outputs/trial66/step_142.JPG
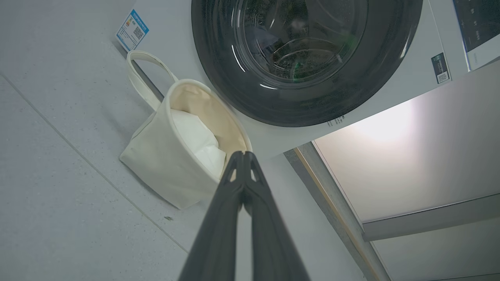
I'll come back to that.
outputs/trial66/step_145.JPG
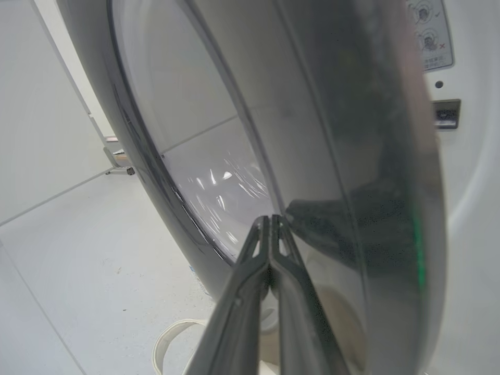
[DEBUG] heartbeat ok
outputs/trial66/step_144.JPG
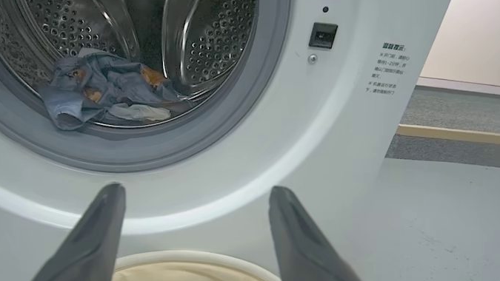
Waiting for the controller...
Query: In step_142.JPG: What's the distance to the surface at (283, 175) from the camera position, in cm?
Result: approx. 129.0 centimetres
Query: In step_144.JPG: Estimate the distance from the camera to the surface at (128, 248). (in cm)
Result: approx. 44.4 centimetres
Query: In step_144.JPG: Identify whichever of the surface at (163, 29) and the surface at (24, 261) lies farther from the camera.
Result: the surface at (163, 29)
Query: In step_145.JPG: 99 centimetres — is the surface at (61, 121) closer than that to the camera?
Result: no
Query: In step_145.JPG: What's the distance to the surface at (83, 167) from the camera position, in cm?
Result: approx. 215.4 centimetres
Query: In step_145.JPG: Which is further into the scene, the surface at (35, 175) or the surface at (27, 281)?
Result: the surface at (35, 175)
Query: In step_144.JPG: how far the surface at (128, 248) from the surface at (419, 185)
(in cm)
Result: approx. 92.3 centimetres
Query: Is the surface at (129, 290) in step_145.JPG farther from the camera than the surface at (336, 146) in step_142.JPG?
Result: no
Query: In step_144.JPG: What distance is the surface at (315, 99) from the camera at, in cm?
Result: approx. 37.6 centimetres
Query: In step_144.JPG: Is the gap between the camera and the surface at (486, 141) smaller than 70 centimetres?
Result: no
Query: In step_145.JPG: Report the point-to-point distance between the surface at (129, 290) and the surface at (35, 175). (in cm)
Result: approx. 159.1 centimetres
